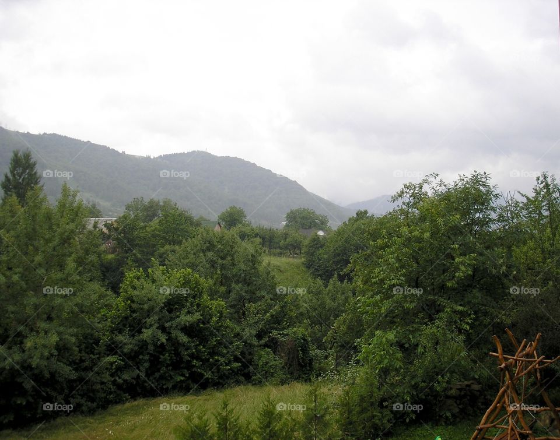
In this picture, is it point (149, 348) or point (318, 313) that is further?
point (318, 313)

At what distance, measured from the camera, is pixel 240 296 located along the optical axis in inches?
1050

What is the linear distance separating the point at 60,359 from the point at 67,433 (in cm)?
278

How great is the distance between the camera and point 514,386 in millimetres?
4648

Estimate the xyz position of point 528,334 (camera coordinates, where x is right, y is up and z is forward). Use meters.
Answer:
(6.39, -2.96, 10.55)

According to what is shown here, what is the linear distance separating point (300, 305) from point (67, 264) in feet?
54.3

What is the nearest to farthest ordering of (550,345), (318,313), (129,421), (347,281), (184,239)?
(550,345) < (129,421) < (318,313) < (184,239) < (347,281)

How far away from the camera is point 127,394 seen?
1720 centimetres

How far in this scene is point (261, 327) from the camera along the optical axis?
23.3 metres

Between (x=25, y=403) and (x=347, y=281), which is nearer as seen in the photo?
(x=25, y=403)

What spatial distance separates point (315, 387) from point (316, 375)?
13.3 metres

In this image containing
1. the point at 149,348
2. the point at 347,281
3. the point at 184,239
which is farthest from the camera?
the point at 347,281

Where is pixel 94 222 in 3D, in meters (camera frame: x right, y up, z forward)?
(-15.22, -0.24, 33.69)

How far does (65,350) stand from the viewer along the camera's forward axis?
15281 mm

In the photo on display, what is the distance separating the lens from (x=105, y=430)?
42.6 feet

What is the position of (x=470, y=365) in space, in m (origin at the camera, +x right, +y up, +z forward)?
(5.23, -4.01, 11.27)

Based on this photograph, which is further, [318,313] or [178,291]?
[318,313]

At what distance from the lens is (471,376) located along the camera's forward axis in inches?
442

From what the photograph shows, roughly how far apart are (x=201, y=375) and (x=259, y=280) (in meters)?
9.03

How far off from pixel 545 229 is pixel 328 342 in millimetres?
13734

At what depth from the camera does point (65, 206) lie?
1744 centimetres

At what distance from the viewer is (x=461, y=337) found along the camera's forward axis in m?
11.8

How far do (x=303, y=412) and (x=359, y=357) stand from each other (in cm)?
357
